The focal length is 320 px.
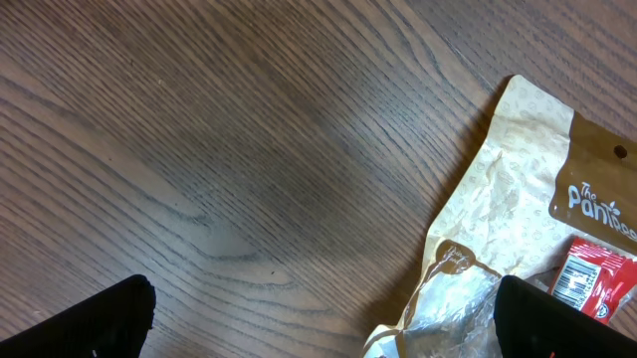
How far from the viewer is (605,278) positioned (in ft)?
0.533

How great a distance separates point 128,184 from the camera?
18.8 cm

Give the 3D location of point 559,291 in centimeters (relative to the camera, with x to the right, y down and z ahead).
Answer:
(12.7, 5.9, 16.9)

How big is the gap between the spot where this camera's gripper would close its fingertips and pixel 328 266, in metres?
0.109

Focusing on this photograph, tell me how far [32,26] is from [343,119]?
17.0 centimetres

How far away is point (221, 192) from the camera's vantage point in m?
0.190

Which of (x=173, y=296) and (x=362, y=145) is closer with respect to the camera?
(x=362, y=145)

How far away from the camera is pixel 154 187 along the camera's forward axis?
18.8cm

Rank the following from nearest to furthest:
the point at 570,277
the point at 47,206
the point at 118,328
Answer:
the point at 118,328, the point at 570,277, the point at 47,206

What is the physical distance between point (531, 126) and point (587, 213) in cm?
5.3

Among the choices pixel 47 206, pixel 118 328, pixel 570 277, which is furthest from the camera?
pixel 47 206

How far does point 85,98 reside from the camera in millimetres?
175

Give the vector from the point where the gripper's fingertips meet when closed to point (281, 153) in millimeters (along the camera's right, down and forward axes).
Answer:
(-21, -49, 90)

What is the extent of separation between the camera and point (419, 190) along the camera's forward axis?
0.630ft

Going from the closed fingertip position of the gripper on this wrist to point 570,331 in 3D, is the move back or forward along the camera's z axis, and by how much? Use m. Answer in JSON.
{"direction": "back", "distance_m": 0.031}

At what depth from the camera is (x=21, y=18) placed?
0.166 metres

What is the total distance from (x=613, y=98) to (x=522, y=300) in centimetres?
17.5

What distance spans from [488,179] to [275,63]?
0.432 ft

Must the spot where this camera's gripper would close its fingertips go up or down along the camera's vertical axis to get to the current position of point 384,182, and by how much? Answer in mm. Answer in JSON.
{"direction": "up", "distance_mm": 32}

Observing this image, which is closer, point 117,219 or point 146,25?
point 146,25

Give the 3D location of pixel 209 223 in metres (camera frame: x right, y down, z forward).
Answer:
(-0.066, 0.026, 0.194)

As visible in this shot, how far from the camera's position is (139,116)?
0.585 feet

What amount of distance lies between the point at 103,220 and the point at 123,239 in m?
0.016

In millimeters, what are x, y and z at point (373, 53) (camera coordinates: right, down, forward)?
(30, -68, 174)

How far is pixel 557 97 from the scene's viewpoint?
180 millimetres

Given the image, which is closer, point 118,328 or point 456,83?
point 118,328

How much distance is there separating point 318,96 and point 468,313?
0.161 meters
